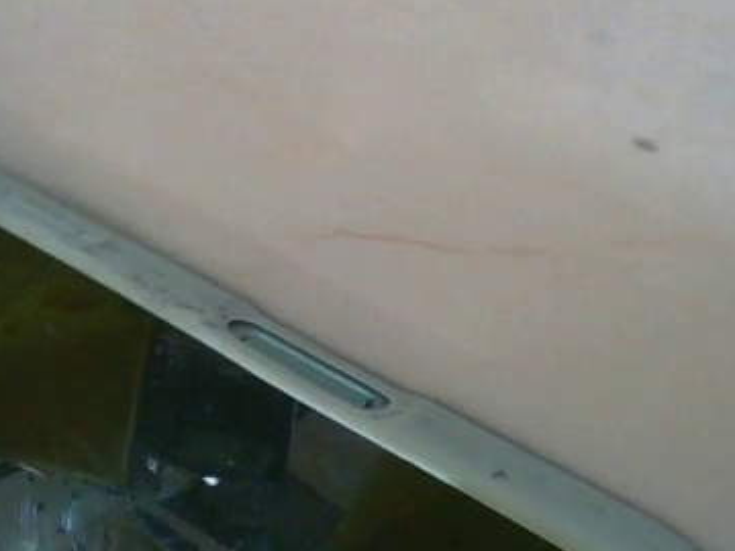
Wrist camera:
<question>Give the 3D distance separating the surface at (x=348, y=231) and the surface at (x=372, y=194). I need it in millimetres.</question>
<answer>5 mm</answer>
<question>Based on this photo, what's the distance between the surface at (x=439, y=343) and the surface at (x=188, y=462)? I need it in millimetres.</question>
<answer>37 mm</answer>
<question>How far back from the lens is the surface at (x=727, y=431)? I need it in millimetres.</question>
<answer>75 mm</answer>
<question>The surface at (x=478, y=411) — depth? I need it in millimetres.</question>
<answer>87 mm</answer>
